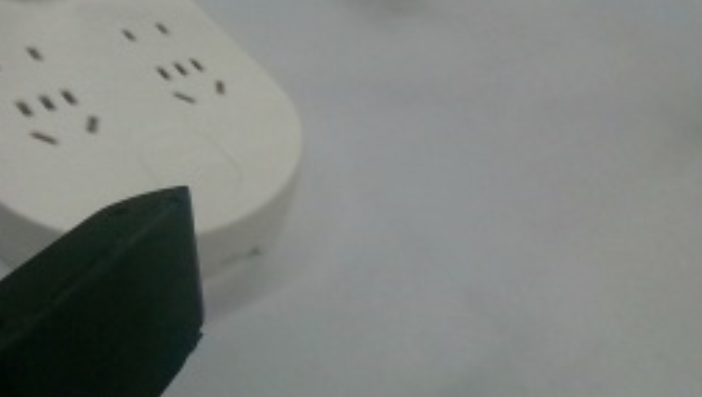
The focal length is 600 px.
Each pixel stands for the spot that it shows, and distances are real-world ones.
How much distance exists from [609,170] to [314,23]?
17.1cm

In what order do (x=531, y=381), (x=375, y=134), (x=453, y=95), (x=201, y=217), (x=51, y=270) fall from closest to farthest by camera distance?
(x=51, y=270)
(x=201, y=217)
(x=531, y=381)
(x=375, y=134)
(x=453, y=95)

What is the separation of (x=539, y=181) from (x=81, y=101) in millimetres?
189

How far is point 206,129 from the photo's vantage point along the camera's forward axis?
0.205 m

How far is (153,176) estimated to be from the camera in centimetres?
18.8

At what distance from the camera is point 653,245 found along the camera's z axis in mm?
262

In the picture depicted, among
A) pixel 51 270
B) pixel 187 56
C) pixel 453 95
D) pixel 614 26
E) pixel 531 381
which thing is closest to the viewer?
pixel 51 270

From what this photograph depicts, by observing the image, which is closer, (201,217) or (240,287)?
(201,217)

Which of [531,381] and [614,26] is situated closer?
[531,381]

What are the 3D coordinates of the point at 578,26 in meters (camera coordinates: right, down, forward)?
(0.155, -0.117, 0.389)

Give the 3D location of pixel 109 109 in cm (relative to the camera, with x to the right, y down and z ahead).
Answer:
(-7.5, -2.8, 20.1)

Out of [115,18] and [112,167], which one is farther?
[115,18]

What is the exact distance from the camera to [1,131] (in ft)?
0.613

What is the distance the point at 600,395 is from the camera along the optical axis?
0.206 m

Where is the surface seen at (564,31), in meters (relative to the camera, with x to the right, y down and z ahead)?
(0.142, -0.111, 0.380)

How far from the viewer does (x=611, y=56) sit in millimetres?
372

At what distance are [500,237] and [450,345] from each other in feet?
0.191

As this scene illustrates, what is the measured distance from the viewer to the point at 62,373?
0.067 m

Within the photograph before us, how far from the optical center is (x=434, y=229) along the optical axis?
242 mm

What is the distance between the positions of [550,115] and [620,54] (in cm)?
10.9

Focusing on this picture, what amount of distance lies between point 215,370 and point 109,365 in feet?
0.391

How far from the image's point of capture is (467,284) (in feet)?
0.744

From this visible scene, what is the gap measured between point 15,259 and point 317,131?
12.3 cm
